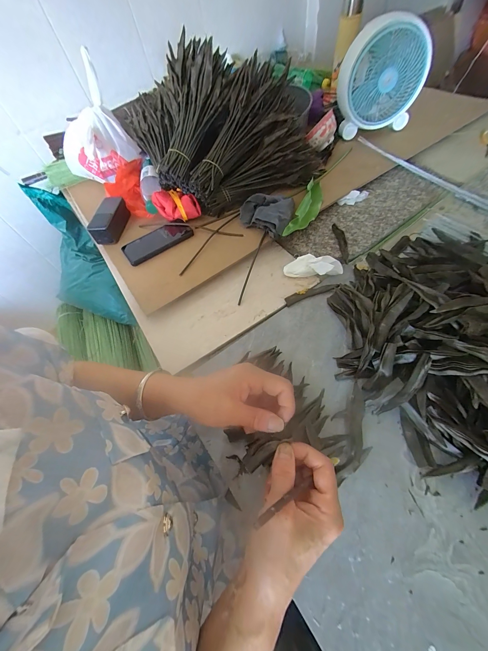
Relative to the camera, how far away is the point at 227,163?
0.614 m

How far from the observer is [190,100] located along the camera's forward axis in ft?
1.894

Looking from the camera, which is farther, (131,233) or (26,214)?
(26,214)

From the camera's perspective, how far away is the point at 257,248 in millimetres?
561

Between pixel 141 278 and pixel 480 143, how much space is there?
104.9cm

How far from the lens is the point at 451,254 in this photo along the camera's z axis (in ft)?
1.642

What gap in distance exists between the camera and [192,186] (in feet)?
1.963

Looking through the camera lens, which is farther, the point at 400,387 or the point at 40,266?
the point at 40,266

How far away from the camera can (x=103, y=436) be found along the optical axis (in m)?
0.222

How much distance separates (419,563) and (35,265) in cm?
149.7

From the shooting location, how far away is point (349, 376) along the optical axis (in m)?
0.412

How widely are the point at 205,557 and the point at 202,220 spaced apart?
63.6 cm

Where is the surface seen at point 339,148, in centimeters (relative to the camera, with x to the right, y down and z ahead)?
(27.7, -51.5, 74.0)

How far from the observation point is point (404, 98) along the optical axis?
74.9 centimetres

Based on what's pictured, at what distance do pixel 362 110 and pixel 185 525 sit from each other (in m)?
1.081

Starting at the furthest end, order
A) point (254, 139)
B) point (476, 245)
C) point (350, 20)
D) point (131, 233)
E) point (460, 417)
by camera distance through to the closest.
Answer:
1. point (350, 20)
2. point (131, 233)
3. point (254, 139)
4. point (476, 245)
5. point (460, 417)

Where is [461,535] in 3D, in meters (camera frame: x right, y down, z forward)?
(0.264, 0.254, 0.309)

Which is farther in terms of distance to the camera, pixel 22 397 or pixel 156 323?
pixel 156 323

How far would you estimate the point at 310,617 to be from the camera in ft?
0.943

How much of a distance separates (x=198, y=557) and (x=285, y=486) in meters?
0.165

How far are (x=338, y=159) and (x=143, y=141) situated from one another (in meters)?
0.551

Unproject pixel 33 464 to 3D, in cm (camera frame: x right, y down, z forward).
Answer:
(-14.5, 9.6, 17.6)

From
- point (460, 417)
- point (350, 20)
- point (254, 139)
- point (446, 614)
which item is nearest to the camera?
point (446, 614)
